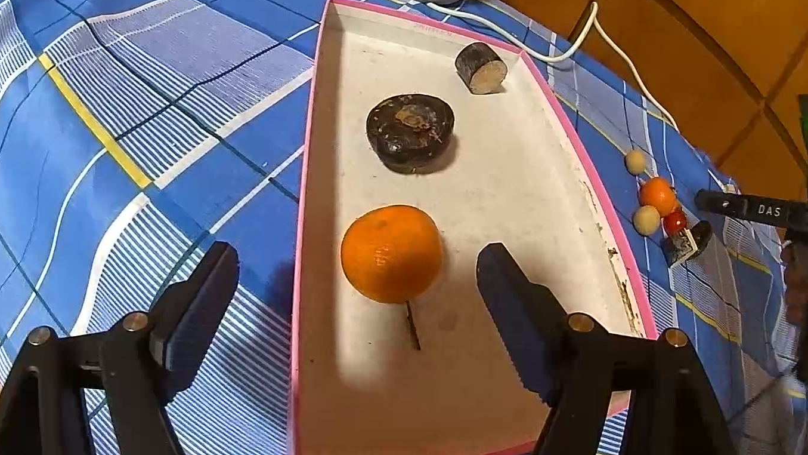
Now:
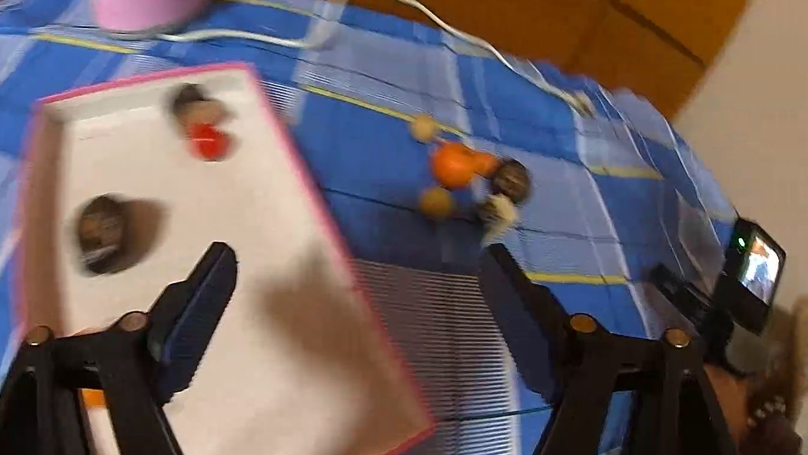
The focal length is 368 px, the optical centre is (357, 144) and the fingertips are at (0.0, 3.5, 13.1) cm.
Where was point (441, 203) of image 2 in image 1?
[653, 222]
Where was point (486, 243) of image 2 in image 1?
[671, 268]
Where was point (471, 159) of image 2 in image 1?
[673, 194]
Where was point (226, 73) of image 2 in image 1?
[504, 51]
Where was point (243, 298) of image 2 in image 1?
[524, 236]
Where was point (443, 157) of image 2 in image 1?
[654, 188]
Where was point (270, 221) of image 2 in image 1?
[543, 182]
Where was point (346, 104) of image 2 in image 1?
[582, 119]
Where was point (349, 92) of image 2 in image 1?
[582, 111]
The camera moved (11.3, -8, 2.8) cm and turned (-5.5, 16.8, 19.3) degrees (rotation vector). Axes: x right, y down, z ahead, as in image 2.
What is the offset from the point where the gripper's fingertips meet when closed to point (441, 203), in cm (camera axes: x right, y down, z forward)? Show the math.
Same point in image 1: (653, 222)
Lens distortion: too large to triangulate
Depth ≈ 26.6 cm
Right of the camera = (x - centre x) * depth / focal length = (441 - 357) * 26.6 / 368 = 6.1 cm
Down from the camera = (y - centre y) * depth / focal length = (203 - 144) * 26.6 / 368 = 4.3 cm
Offset = (right, down, depth) - fingertips = (6.1, 4.3, 26.6) - (0.0, 3.5, 13.1) = (6.1, 0.8, 13.5) cm
Between the fingers? no
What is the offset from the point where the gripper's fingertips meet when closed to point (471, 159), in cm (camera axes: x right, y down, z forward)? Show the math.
Same point in image 1: (673, 194)
Lens distortion: too large to triangulate
Depth ≈ 29.2 cm
Right of the camera ≈ 9.5 cm
Down from the camera ≈ 1.2 cm
Offset = (right, down, depth) - fingertips = (9.5, 1.2, 29.2) - (0.0, 3.5, 13.1) = (9.5, -2.3, 16.1) cm
Between the fingers? no
